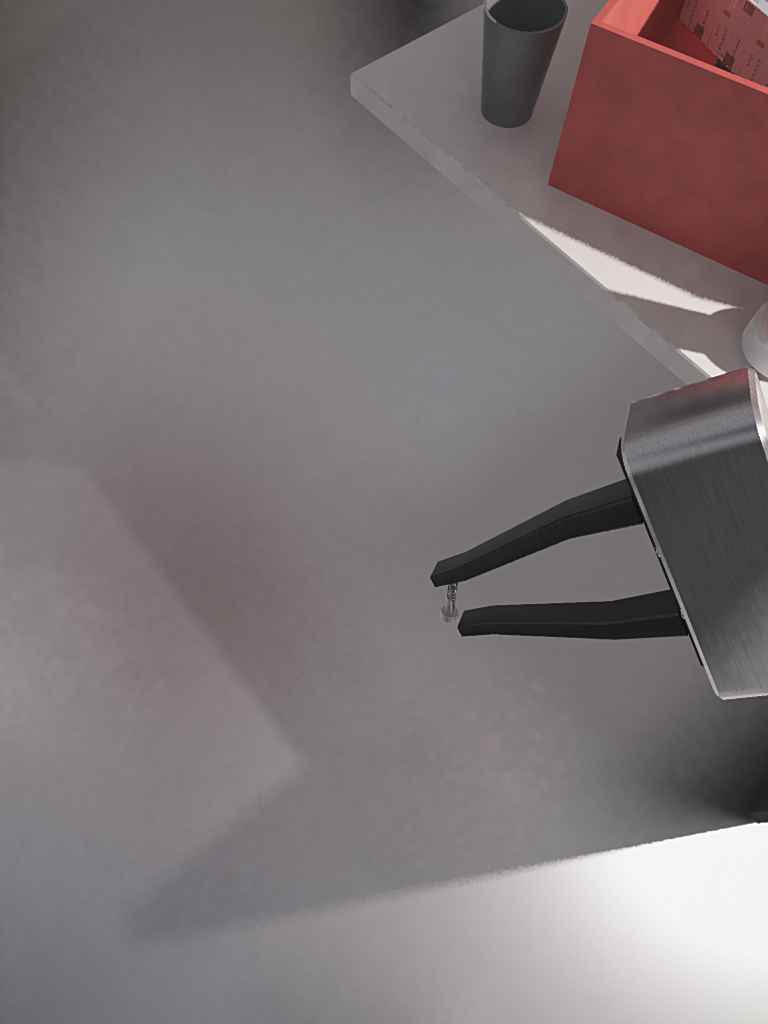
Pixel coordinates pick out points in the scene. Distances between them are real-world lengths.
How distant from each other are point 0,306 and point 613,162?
128.4cm

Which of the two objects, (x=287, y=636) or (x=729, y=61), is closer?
(x=729, y=61)

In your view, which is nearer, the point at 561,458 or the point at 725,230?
the point at 725,230

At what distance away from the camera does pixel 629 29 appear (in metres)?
0.736

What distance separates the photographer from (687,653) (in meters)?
1.263

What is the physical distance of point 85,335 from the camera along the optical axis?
150.8 centimetres

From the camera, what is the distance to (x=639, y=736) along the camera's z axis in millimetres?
1205

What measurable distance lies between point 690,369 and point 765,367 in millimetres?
63

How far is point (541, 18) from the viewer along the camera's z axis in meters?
0.776

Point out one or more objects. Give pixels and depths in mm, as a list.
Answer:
- bolt (450, 609): 402 mm

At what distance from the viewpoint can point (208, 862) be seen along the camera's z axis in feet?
3.668

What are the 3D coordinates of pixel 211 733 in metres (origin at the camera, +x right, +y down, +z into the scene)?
(-0.273, 0.350, 1.194)

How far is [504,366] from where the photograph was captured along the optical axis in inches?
58.89

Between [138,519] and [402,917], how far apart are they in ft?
2.555

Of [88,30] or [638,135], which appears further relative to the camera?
[88,30]

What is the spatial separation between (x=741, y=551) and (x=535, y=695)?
3.205 ft

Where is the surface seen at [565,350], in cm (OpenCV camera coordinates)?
(36.4, -32.4, 151.5)

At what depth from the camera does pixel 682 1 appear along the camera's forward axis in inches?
34.60
